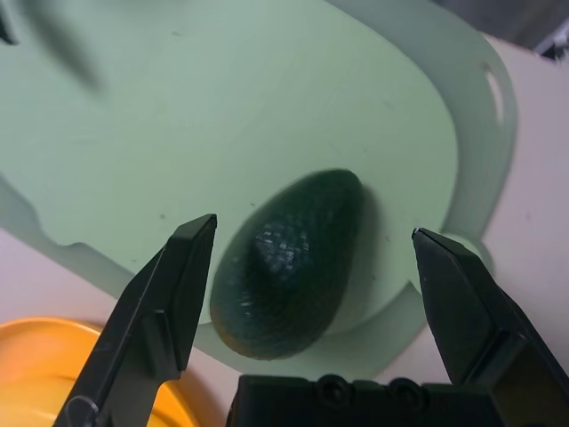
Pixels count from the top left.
Input: Depth estimate for the spot at pixel column 476, row 49, please. A rough figure will do. Tell me briefly.
Output: 16 centimeters or so.
Input: Am I right that the spot at pixel column 548, row 114 is closer to the camera than the spot at pixel column 114, row 373, or not? Reply YES or NO.
Output: NO.
Input: How much distance lies between the spot at pixel column 114, row 373 and the spot at pixel column 486, row 200, point to point? A rough figure will do. Tell me briefly.
Output: Roughly 17 centimeters.
Input: From where this photo was taken, how far away is the spot at pixel column 312, row 45? A rough figure will do. Answer in a sentence.
Output: That's 18 centimeters.
Input: What is the distance between the spot at pixel column 548, row 114 and the spot at pixel column 312, row 45, measured point to point? A rough figure will do. Tell me briefly.
Output: About 12 centimeters.
